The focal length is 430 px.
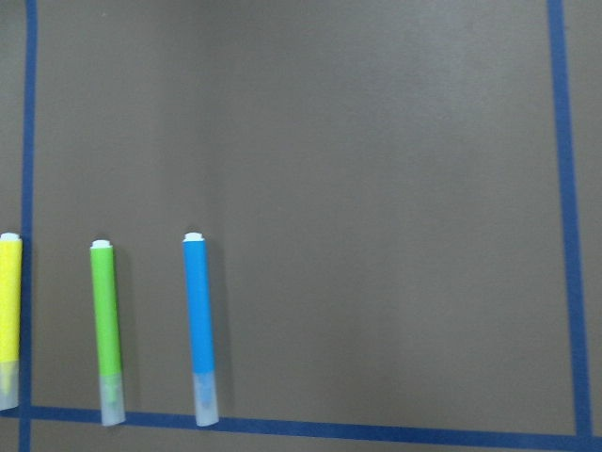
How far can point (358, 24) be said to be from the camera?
313mm

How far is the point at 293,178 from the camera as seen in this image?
0.313 meters

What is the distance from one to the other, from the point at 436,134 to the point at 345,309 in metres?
0.136

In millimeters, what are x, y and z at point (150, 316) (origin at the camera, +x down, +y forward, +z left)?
(68, 322, 111)

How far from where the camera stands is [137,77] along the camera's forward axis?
338 millimetres

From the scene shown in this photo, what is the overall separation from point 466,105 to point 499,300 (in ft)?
0.437

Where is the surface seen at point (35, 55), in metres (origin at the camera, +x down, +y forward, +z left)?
(-0.139, 0.354, 0.218)

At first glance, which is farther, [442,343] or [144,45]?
[144,45]

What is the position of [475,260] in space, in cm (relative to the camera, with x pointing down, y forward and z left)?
(2.4, 29.0, -11.6)

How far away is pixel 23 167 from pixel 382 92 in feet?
0.941

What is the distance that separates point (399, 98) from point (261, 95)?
99 mm

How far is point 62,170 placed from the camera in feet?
1.122

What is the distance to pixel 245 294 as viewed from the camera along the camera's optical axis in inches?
12.29

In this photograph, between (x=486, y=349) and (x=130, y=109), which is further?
(x=130, y=109)

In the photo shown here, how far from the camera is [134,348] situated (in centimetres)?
32.2

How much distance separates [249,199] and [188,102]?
89 mm

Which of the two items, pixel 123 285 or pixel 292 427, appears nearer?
pixel 292 427

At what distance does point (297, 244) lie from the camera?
309mm

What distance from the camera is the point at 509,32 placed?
0.973 feet

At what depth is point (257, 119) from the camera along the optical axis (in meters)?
0.320

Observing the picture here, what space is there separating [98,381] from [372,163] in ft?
0.848
